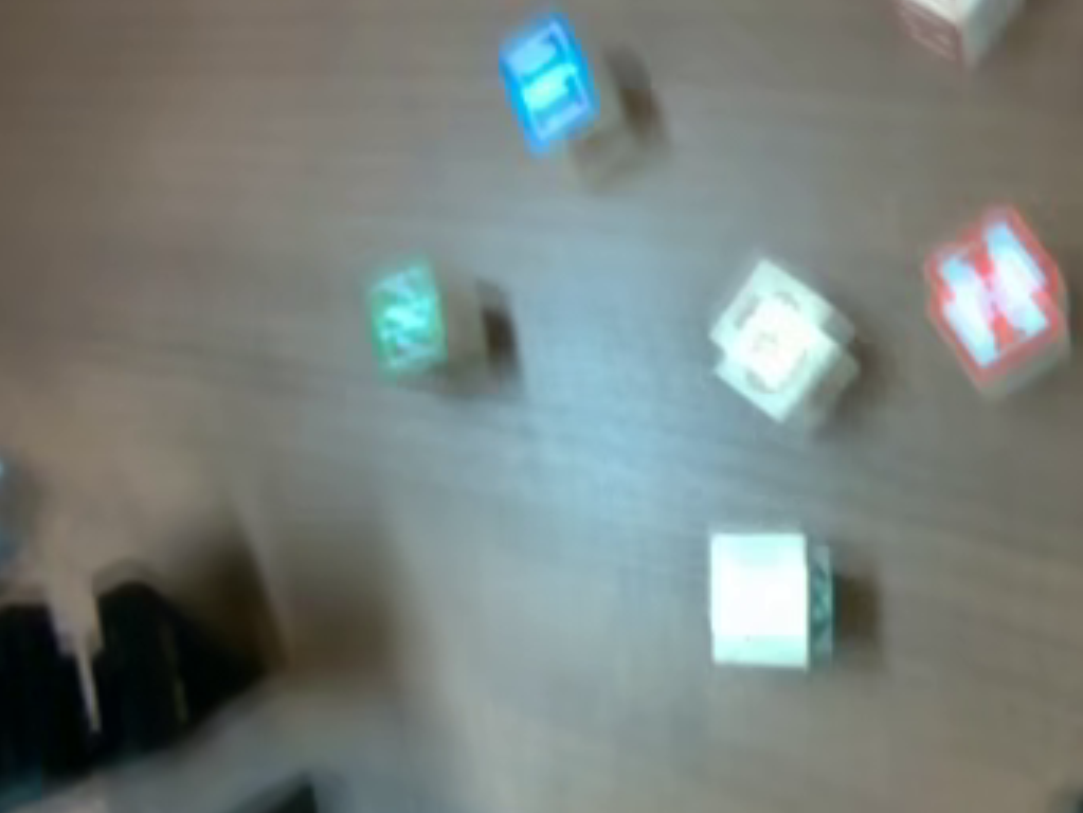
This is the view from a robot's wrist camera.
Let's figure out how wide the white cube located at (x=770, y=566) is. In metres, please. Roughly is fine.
0.04 m

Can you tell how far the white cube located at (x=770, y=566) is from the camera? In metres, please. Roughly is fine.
0.31 m

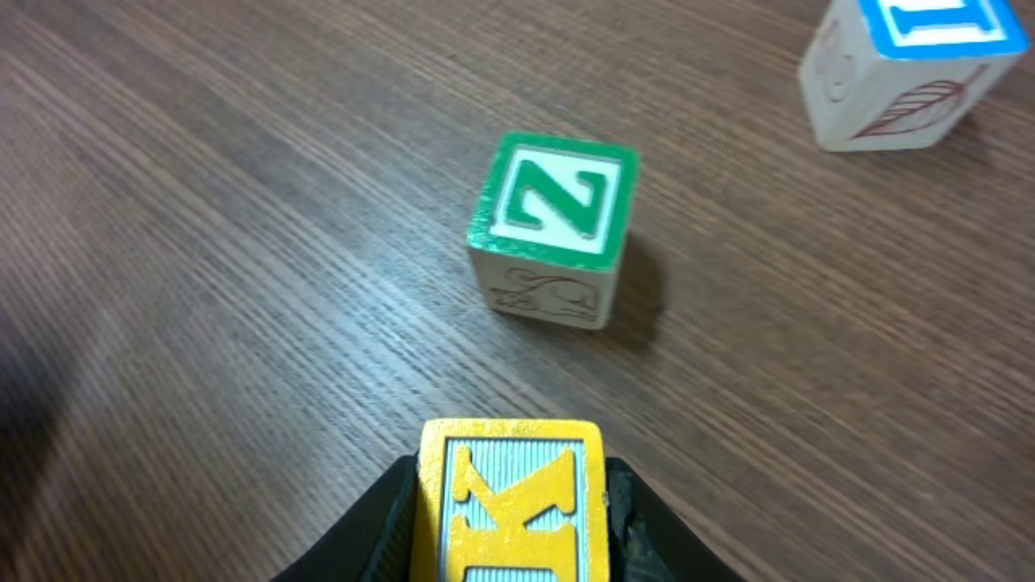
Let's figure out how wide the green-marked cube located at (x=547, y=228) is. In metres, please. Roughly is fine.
0.03 m

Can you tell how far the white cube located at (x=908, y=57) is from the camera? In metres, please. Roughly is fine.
0.11 m

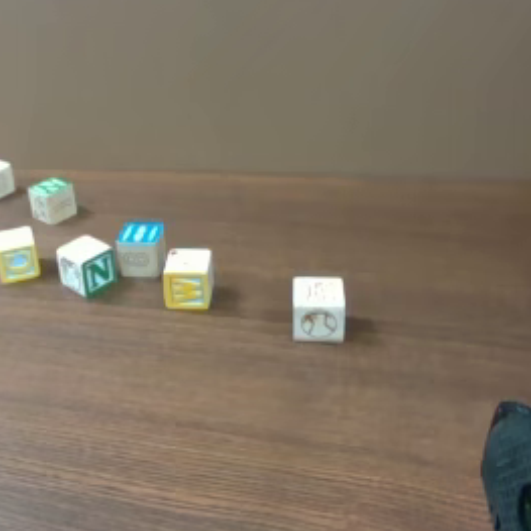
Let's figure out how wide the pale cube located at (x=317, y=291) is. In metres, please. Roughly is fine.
0.03 m

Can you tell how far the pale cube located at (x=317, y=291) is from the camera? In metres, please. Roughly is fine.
0.40 m

